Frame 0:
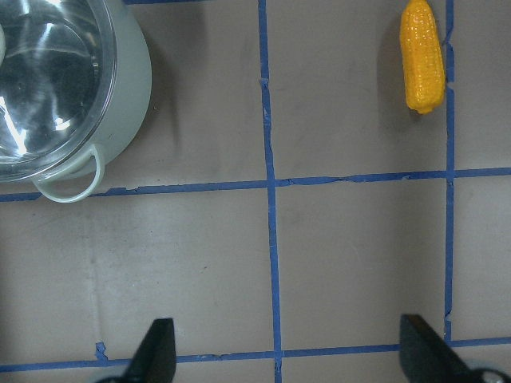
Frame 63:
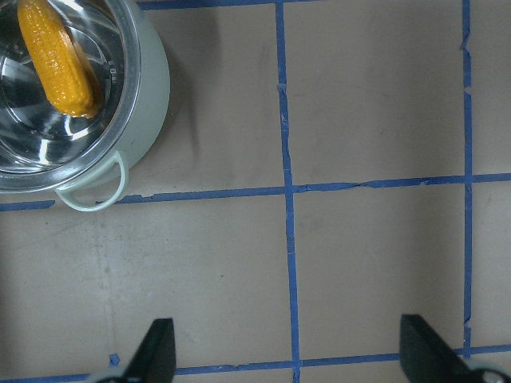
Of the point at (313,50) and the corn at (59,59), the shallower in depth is the corn at (59,59).
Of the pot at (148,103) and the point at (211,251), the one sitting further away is the point at (211,251).
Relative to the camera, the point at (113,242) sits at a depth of 18.8 inches.
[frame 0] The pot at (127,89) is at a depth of 14.3 inches.
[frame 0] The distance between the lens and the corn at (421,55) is 16.9 inches.
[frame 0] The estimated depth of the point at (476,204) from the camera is 19.2 inches.
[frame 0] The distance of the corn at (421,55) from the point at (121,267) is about 18.1 inches.
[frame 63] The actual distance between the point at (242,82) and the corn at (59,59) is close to 8.0 inches.
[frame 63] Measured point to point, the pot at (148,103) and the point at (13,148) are 7.0 inches apart.
